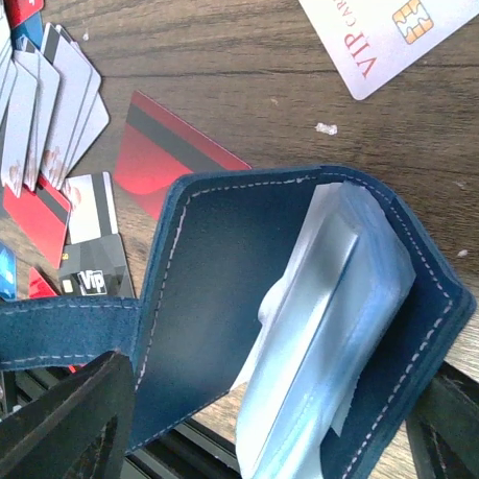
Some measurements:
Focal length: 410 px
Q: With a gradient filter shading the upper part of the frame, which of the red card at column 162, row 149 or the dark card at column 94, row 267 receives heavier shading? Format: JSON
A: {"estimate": "the red card"}
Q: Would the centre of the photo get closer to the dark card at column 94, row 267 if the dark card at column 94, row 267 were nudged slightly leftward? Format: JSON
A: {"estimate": "no"}
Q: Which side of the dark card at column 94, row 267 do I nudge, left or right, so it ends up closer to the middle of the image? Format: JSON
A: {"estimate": "left"}
